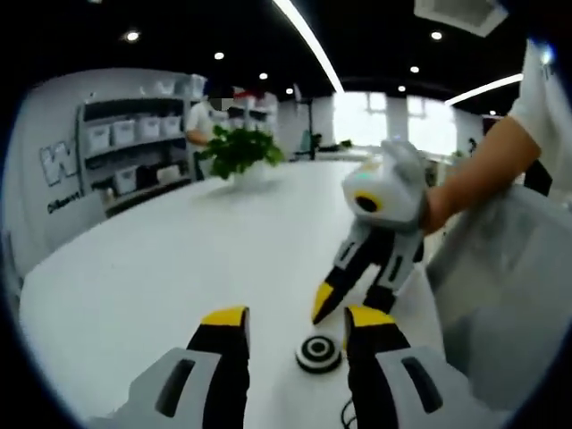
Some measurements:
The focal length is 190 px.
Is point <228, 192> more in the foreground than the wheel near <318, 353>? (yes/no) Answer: No
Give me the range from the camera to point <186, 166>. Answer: It's roughly 249.3 cm from the lens.
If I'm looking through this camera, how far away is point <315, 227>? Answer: It's about 43.1 cm away.
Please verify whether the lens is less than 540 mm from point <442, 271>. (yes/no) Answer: Yes
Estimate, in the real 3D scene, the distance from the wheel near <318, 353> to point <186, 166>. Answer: About 301.9 cm.
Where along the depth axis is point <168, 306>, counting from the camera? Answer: 21.0 cm, roughly.
